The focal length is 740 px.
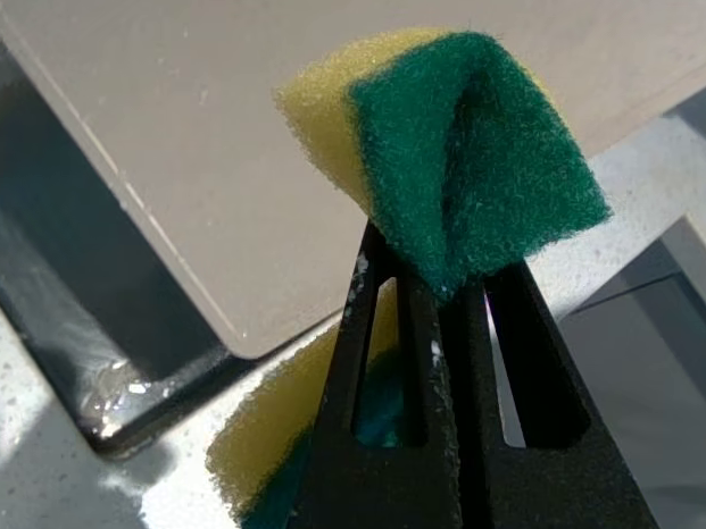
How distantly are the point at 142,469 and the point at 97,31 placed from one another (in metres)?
0.248

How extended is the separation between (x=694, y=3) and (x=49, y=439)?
38.0cm

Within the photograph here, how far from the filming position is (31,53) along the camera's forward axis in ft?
0.937

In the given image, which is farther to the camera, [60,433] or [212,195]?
[60,433]

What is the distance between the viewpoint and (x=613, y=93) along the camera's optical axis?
0.283m

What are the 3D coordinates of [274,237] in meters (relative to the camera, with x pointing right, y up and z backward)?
(-0.033, 0.012, -0.306)

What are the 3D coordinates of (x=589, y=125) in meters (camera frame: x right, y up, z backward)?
(0.094, 0.056, -0.288)

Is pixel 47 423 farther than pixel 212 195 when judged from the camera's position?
Yes

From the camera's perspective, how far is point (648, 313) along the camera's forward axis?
0.746 metres

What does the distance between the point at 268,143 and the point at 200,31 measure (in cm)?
5.0

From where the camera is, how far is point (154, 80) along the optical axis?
288 mm

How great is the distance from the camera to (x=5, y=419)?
40.2 centimetres

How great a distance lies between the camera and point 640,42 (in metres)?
0.280

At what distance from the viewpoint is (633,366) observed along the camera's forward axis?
80.1 cm

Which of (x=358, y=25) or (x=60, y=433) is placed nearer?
(x=358, y=25)

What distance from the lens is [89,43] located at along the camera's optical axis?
285mm

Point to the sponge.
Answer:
(451, 157)
